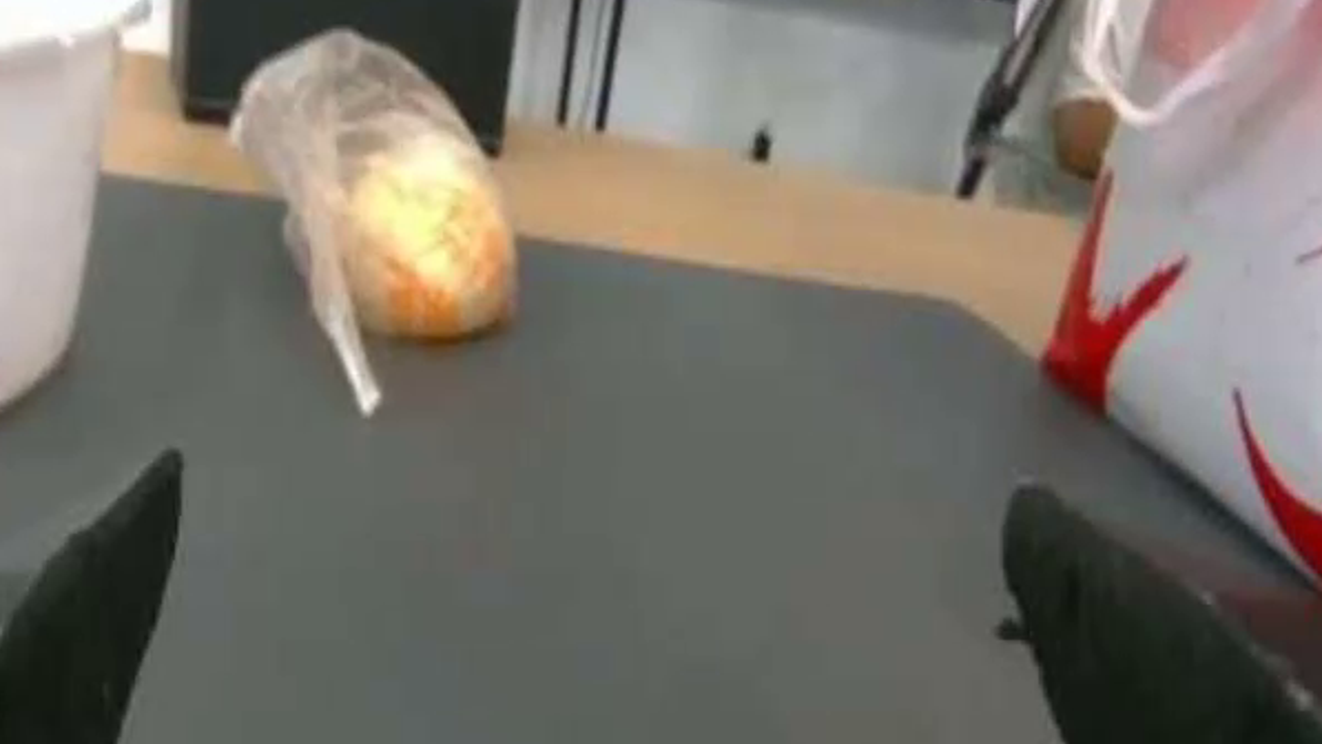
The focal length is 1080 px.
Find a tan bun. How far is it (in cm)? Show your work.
Location: (430, 253)
Opposite edges: (348, 236), (510, 236)
Size in pixels = 510 - 348 = 162 px
Physical size ≈ 6.5 cm
Depth = focal length · physical size / size in pixels = 1080 · 6.5 / 162 = 43.3 cm
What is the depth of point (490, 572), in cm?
30.6
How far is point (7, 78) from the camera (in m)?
0.263
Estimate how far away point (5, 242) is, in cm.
28.8
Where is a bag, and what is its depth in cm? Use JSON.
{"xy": [1316, 302], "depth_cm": 36.4}
